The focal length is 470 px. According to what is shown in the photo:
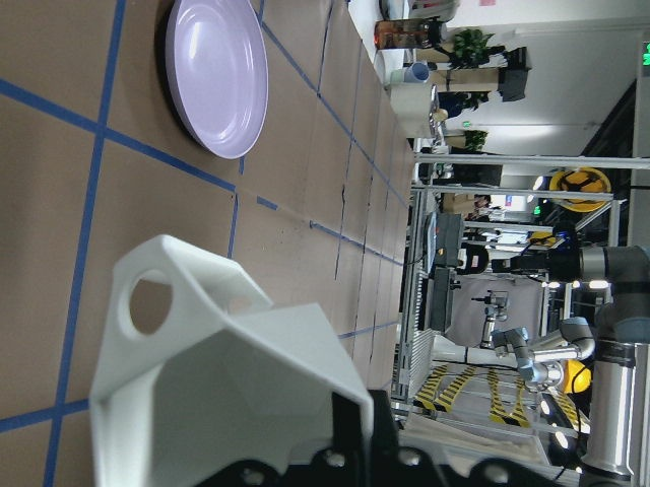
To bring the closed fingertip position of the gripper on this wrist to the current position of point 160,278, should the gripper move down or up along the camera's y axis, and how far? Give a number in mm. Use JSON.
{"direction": "up", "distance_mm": 46}

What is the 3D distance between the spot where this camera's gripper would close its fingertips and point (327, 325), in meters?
0.035

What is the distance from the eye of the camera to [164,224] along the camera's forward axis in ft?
1.594

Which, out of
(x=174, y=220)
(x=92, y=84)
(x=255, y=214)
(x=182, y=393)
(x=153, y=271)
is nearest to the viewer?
(x=153, y=271)

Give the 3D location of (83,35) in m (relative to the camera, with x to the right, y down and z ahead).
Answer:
(-0.195, -0.166, 0.372)

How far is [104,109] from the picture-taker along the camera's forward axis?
398mm

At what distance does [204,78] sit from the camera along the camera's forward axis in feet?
1.715

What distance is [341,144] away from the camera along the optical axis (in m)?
1.036

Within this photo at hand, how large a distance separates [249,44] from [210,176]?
180 mm

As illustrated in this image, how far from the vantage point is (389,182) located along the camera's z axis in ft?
5.110

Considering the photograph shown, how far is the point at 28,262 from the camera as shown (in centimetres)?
34.4

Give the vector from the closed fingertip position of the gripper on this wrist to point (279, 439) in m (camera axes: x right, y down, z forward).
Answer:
(-0.029, 0.012, 0.006)

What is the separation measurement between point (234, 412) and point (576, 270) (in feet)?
3.117

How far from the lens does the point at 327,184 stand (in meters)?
0.968

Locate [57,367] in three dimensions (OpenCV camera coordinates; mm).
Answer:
(-218, 100, 376)

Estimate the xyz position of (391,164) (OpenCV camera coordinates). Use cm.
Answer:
(20.8, -26.1, 157.0)

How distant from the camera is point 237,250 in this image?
2.083 feet

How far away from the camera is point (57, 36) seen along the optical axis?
350mm

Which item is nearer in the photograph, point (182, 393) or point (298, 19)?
point (182, 393)

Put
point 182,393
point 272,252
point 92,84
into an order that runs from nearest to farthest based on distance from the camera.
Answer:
point 182,393
point 92,84
point 272,252

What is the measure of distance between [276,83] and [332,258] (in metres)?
0.441

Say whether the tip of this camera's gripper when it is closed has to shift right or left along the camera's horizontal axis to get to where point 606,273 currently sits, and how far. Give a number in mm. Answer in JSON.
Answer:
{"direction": "right", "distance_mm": 550}

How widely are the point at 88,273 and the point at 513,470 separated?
15.14 inches

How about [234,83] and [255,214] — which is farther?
[255,214]

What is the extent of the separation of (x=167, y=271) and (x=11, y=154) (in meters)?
0.263

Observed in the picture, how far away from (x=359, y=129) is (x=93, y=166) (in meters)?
0.841

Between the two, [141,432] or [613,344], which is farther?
[613,344]
